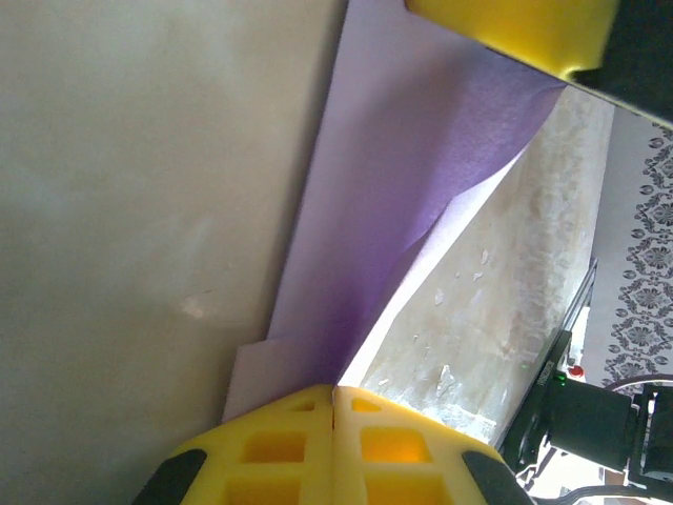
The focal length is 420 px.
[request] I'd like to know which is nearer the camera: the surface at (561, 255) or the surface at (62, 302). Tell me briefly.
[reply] The surface at (62, 302) is in front.
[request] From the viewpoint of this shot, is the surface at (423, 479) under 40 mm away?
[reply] Nope.
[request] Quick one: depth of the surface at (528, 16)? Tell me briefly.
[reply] About 64 mm from the camera.
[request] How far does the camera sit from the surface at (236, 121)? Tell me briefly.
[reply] The surface at (236, 121) sits about 68 mm away.
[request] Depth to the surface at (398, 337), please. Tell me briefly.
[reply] Somewhere near 130 mm.
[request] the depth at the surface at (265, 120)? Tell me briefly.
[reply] Close to 73 mm.
